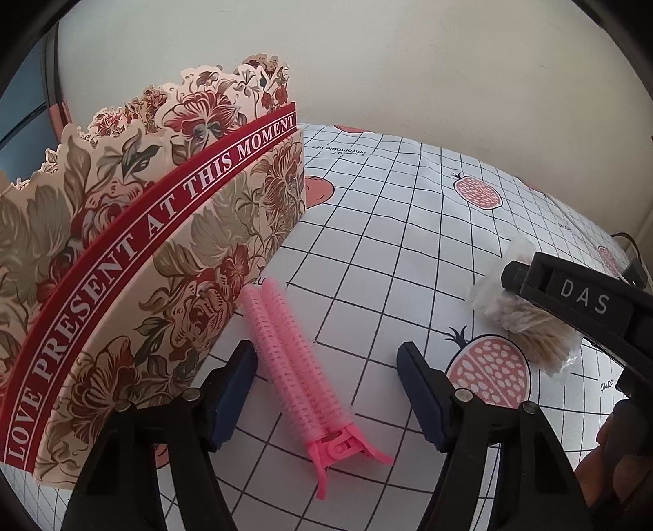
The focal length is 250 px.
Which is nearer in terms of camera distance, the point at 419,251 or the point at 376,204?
the point at 419,251

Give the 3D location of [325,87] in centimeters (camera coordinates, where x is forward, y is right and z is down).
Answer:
(33.8, 0.1, -33.5)

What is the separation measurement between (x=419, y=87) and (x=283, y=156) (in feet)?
1.069

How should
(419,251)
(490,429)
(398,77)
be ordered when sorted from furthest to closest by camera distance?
(398,77), (419,251), (490,429)

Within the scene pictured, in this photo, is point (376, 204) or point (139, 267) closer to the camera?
point (139, 267)

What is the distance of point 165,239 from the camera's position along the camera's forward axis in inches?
2.97

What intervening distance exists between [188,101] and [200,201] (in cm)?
4.1

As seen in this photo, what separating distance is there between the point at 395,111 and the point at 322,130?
5.37 inches

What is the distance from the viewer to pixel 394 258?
16.5 centimetres

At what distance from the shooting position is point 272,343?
110 mm

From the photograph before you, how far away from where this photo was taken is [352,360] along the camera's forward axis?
12.3 centimetres

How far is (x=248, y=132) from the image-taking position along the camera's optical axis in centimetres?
9.8

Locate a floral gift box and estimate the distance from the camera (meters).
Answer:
(135, 253), 0.064 meters

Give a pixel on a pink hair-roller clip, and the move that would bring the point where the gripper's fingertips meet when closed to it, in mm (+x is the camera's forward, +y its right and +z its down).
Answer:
(302,376), offset (-30, -9, 5)

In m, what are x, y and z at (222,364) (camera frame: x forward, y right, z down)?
(0.120, -0.054, 0.044)

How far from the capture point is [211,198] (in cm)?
9.0

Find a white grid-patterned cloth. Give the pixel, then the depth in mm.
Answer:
(392,253), 168 mm

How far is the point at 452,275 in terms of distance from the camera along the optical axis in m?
0.157

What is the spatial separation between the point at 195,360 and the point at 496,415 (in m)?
0.133

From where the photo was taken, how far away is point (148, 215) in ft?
0.212
